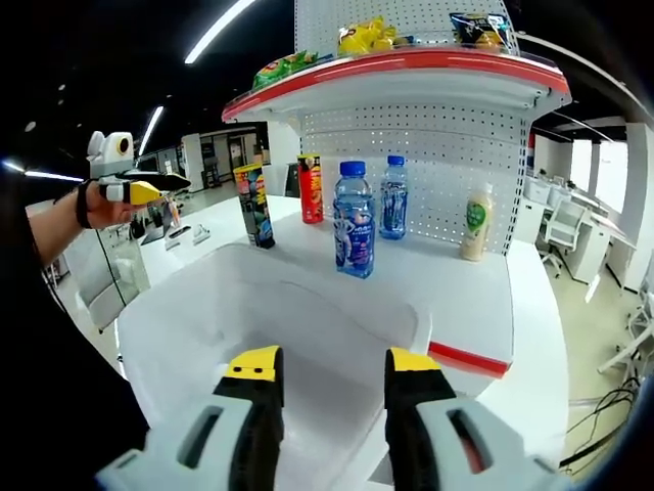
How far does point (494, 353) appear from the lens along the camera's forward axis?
0.691 feet

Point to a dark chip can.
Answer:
(253,206)

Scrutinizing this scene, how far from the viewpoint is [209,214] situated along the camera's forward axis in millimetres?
1474

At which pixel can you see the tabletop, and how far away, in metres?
(470, 297), 0.324 metres

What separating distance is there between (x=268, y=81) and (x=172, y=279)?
47.6 cm

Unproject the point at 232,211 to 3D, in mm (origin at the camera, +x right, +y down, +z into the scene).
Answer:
(-777, -258, 1462)

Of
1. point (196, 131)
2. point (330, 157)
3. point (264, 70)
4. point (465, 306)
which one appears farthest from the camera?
point (196, 131)

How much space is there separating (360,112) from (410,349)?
592 millimetres

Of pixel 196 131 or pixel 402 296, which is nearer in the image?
pixel 402 296

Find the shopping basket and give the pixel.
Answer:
(204, 338)

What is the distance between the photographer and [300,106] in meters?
0.52

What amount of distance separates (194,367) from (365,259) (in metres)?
0.43

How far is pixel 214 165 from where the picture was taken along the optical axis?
232.86 inches

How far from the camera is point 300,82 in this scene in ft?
0.90

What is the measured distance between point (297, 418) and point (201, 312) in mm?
282

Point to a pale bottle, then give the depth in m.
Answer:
[475,227], 0.391 m

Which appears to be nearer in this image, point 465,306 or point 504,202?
point 465,306

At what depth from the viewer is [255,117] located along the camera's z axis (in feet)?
1.69

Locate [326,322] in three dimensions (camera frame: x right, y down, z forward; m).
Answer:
(-0.016, 0.123, 0.328)

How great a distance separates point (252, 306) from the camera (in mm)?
432

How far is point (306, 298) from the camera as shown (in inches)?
13.34

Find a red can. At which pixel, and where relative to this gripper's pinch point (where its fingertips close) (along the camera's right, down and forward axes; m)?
(310, 188), offset (-0.088, -0.222, 0.485)

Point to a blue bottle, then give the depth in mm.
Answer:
[354,219], 332 mm
